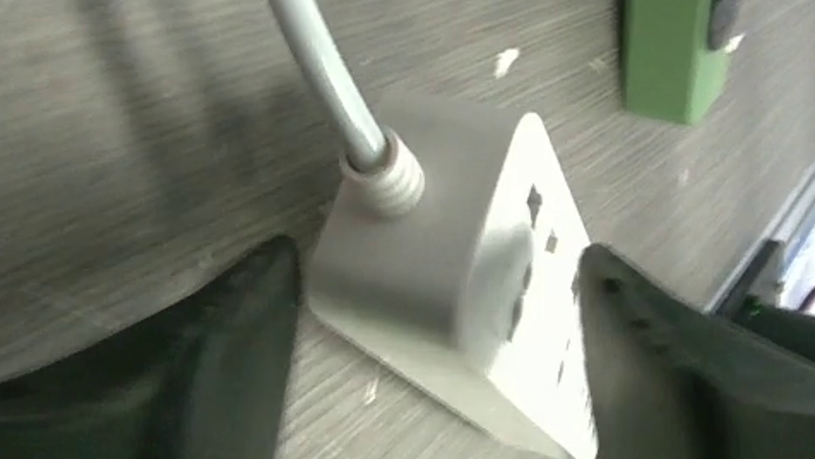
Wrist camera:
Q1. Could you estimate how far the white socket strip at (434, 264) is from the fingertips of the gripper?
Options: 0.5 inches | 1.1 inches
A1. 0.5 inches

